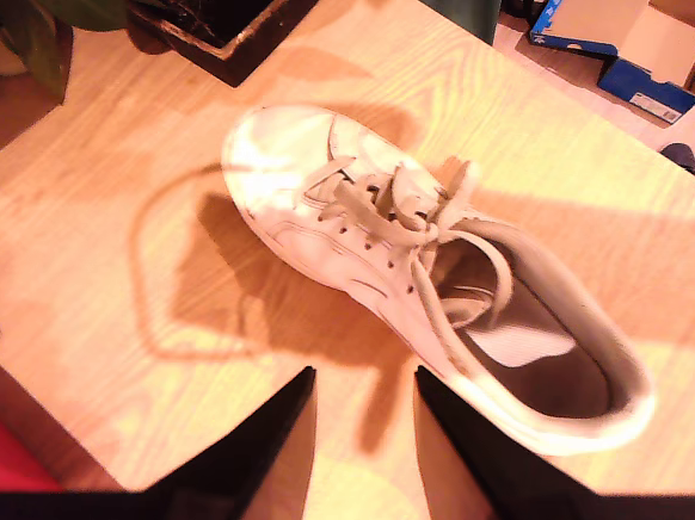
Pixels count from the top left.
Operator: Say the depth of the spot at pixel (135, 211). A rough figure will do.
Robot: About 36 cm.
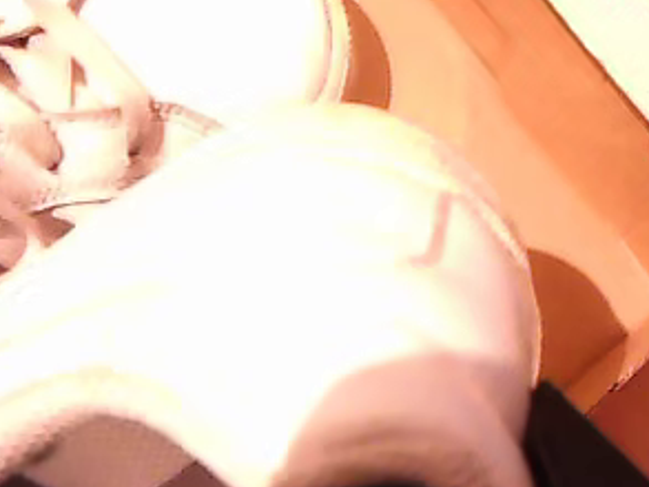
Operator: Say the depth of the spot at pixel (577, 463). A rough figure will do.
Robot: About 10 cm.
